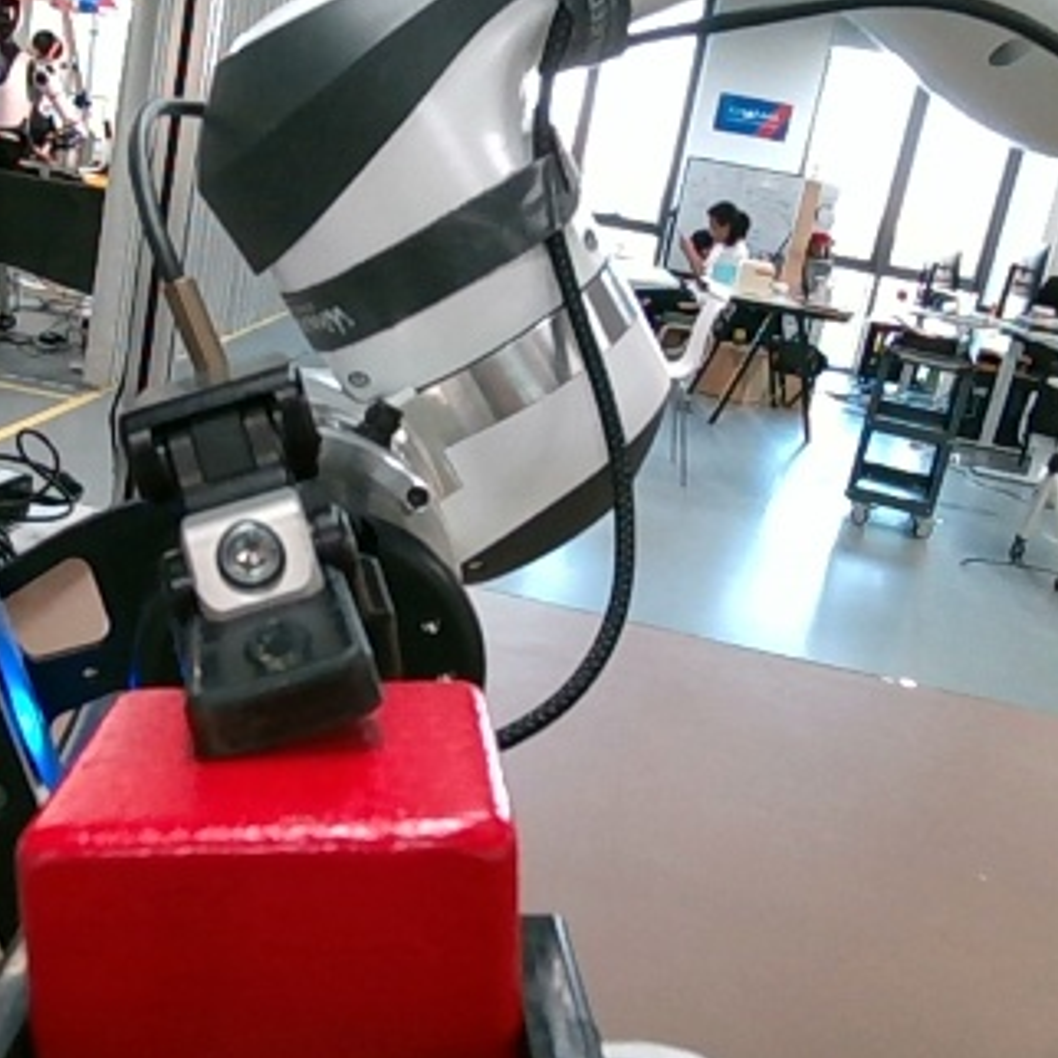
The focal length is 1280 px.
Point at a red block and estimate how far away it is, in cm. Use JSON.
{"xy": [274, 938], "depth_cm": 12.1}
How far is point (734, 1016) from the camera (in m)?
0.708
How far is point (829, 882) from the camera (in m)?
0.871
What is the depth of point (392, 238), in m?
0.391
